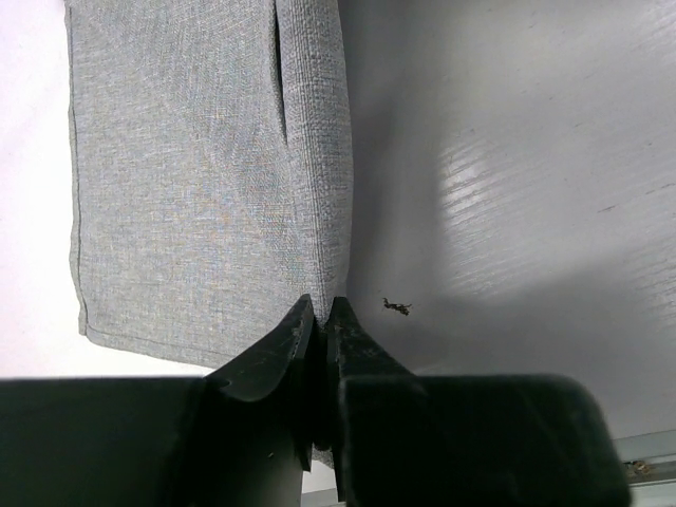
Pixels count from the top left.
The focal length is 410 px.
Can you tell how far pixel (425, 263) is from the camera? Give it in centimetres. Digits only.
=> 16.6
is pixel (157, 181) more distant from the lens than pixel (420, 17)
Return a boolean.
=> True
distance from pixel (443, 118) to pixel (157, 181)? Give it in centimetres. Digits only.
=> 16.2
